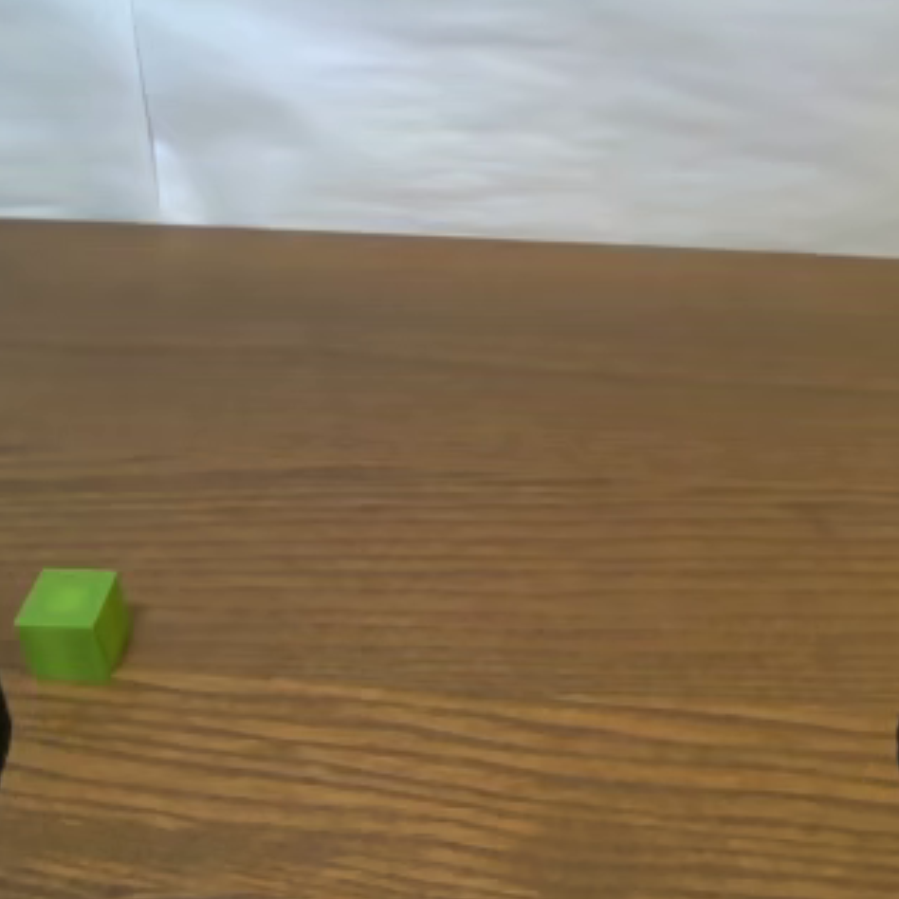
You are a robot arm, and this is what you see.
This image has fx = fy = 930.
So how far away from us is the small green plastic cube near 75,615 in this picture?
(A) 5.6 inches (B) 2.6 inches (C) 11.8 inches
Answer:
C
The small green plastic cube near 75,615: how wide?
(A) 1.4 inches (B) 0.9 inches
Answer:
A
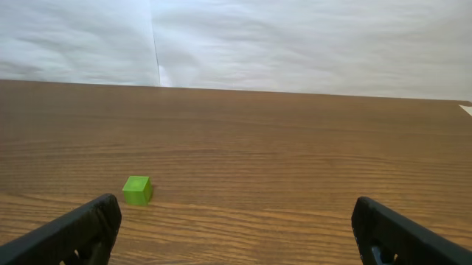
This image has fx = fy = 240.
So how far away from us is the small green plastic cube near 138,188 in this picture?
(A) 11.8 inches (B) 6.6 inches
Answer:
A
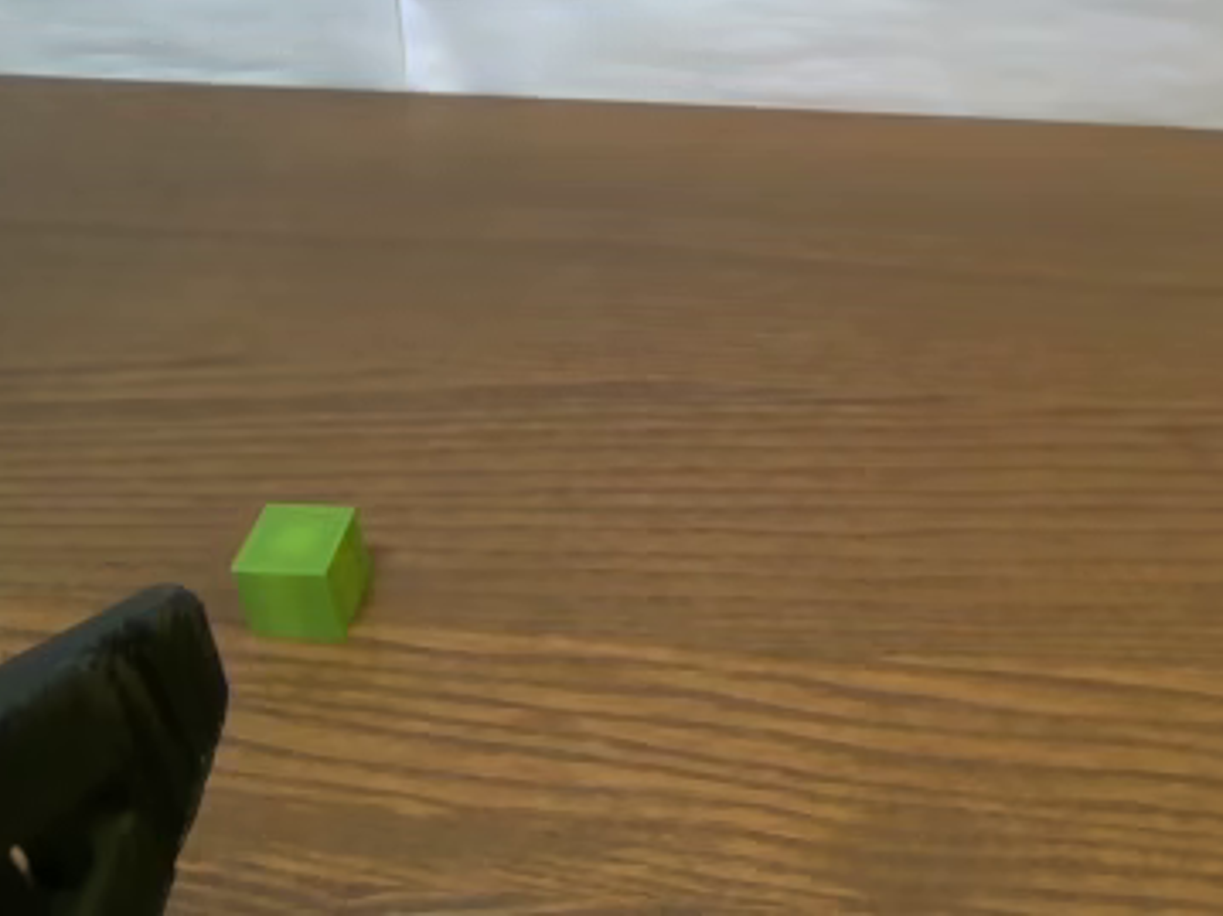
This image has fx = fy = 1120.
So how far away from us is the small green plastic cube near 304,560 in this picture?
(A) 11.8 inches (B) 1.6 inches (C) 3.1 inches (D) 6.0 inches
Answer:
A
